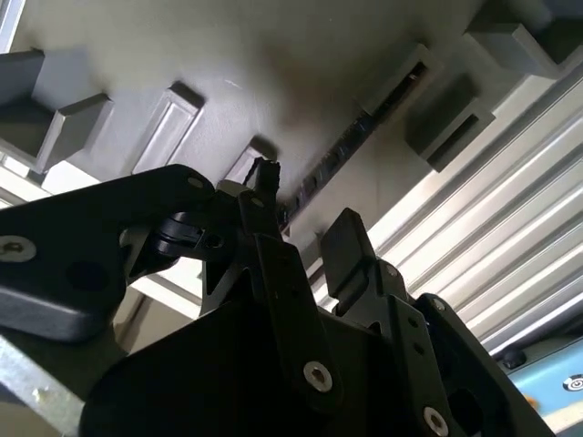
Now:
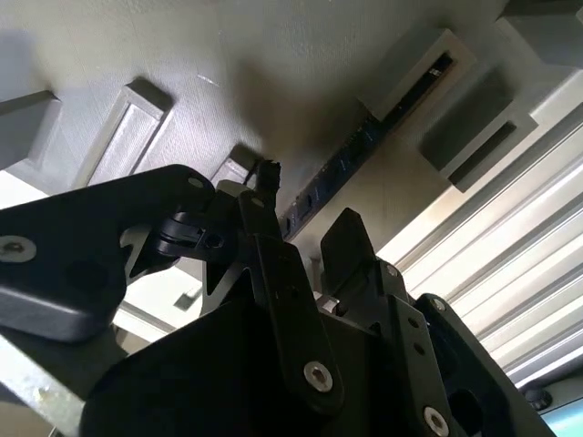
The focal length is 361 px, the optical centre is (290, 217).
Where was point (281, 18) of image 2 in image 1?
[292, 34]
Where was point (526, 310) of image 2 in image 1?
[503, 279]
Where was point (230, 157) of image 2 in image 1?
[250, 145]
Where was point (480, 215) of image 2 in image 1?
[458, 194]
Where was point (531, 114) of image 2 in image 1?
[495, 109]
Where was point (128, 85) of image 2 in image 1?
[170, 88]
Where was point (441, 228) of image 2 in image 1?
[428, 204]
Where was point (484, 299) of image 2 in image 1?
[465, 269]
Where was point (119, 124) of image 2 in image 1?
[161, 119]
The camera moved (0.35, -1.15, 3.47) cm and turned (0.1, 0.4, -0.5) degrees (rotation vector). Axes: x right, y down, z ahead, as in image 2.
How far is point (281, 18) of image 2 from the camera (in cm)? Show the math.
Match in image 1: (292, 34)
Lens distortion: small
Without the rotation = (292, 34) rotated by (-0.1, -0.4, 0.5) degrees = (291, 35)
Parallax in y = 35 − 18 = 17 px
Pixels from centre = 35 − 217 = -182 px
Depth = (focal length × move down − pixels from centre × move ahead) ÷ parallax = (361 × (-1.15) − (-182) × 3.47) ÷ 17 = (-415.15 − (-631.54)) ÷ 17 = 216.39 ÷ 17 = 12.7 cm
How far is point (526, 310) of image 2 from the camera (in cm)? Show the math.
Match in image 1: (503, 279)
Lens distortion: small
Without the rotation = (503, 279) rotated by (-0.1, -0.4, 0.5) degrees = (499, 281)
Parallax in y = 281 − 310 = -29 px
Pixels from centre = 281 − 217 = 64 px
Depth = (focal length × move down − pixels from centre × move ahead) ÷ parallax = (361 × (-1.15) − 64 × 3.47) ÷ (-29) = (-415.15 − 222.08) ÷ (-29) = -637.23 ÷ (-29) = 22.0 cm
